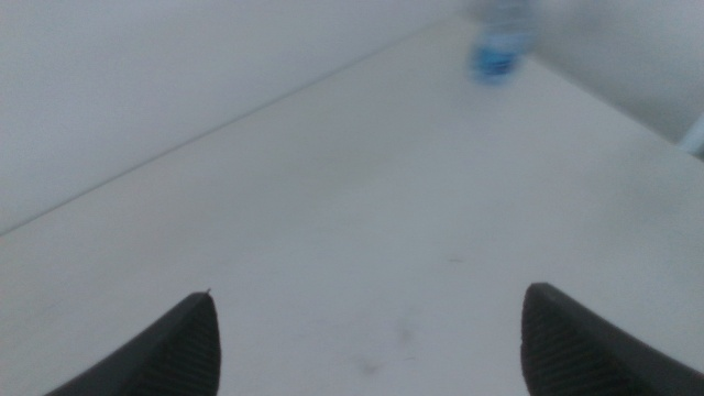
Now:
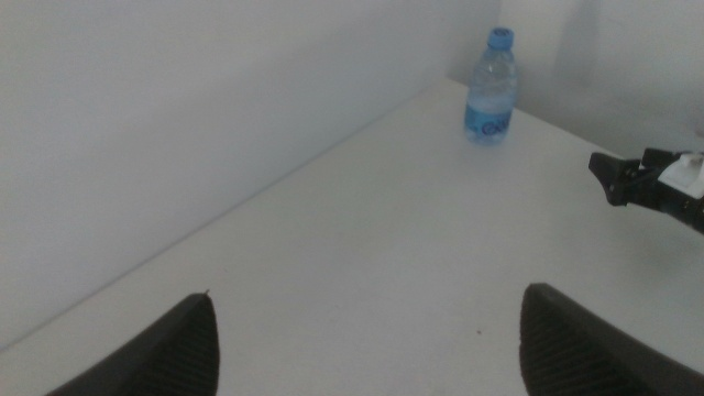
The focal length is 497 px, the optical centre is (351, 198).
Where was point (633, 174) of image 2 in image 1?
moved
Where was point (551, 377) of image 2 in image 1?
on the gripper
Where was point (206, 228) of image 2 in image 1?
[201, 143]
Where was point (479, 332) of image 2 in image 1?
[466, 265]
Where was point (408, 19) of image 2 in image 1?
out of view
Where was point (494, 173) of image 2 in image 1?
[495, 114]
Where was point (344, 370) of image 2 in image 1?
[334, 290]
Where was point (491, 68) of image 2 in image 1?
[504, 6]
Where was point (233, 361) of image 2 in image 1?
[225, 273]
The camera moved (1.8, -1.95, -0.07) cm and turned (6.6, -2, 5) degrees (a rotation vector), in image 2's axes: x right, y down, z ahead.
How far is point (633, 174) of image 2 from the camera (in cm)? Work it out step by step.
Same point in image 1: it moved, so can't triangulate
Depth by eye ≈ 52.2 cm
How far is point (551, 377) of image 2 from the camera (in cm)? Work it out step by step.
Same point in image 1: it moves with the camera, so can't triangulate
Depth by eye ≈ 10.3 cm
